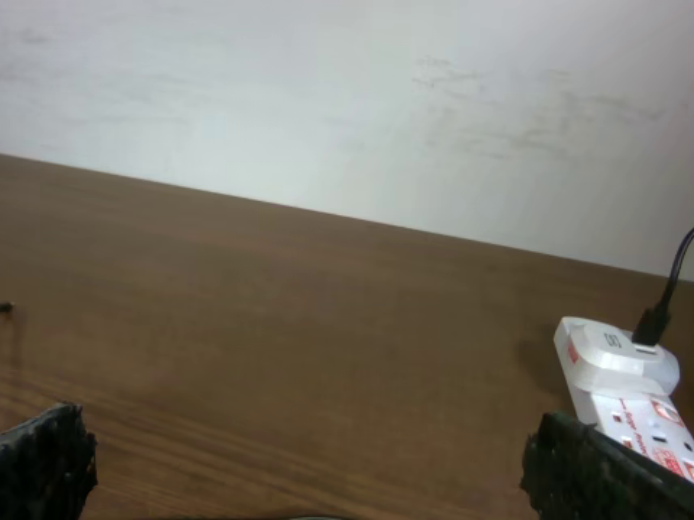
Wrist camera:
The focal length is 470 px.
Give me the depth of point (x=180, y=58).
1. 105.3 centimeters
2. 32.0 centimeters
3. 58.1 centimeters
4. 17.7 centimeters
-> 3. 58.1 centimeters
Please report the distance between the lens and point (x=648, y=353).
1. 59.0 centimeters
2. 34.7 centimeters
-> 2. 34.7 centimeters
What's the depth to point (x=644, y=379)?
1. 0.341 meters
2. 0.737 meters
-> 1. 0.341 meters
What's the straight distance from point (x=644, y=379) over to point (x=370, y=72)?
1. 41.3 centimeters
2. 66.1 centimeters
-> 1. 41.3 centimeters
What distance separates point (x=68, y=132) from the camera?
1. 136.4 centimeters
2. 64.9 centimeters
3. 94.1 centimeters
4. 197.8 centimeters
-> 2. 64.9 centimeters
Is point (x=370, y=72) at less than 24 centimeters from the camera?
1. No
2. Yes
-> 1. No
